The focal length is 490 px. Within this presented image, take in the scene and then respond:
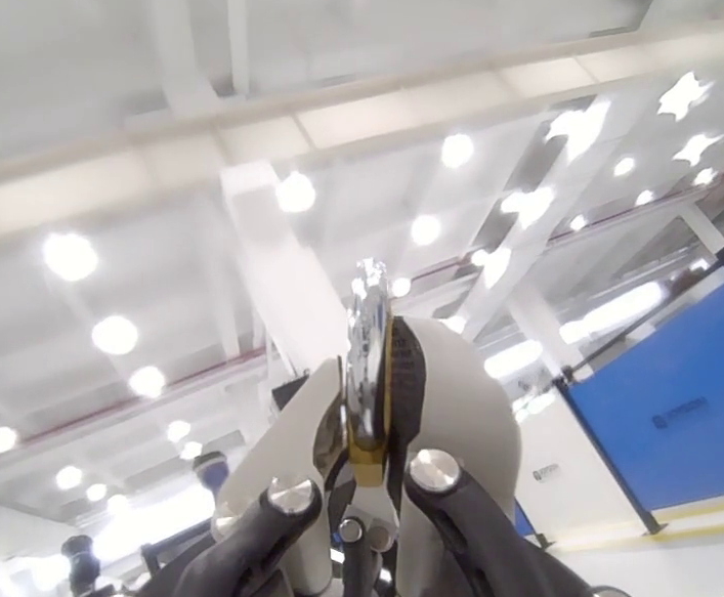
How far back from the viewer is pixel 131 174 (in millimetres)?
3611

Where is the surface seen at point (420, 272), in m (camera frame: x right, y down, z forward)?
(0.731, -0.298, 6.360)

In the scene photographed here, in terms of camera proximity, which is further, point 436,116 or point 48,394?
point 48,394

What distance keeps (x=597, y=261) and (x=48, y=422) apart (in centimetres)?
754.5

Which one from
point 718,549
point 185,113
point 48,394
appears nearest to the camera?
point 718,549

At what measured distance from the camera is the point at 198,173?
364.3 centimetres

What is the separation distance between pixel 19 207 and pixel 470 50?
3.83 metres

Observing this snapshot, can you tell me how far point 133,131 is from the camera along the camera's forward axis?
378.5cm

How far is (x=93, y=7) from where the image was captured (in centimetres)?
336.9

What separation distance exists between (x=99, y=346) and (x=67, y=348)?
0.29 meters

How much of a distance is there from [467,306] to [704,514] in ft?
12.95

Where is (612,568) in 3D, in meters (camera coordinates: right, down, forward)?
(1.543, 1.653, 2.749)

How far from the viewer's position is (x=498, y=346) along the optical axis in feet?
21.45

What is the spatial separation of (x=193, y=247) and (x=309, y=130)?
58.54 inches

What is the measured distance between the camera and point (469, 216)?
6.01 meters

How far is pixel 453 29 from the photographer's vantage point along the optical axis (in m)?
4.46

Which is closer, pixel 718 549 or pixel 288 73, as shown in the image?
pixel 718 549

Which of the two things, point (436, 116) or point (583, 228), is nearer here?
point (436, 116)

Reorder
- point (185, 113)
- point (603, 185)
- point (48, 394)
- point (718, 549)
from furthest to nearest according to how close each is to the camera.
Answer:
point (603, 185) > point (48, 394) > point (185, 113) > point (718, 549)

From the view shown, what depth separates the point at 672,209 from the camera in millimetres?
7255

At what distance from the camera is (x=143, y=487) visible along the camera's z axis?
6226 millimetres

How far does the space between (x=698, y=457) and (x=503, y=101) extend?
3201 millimetres

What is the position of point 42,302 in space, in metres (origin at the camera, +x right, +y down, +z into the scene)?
(-2.738, 0.041, 4.277)
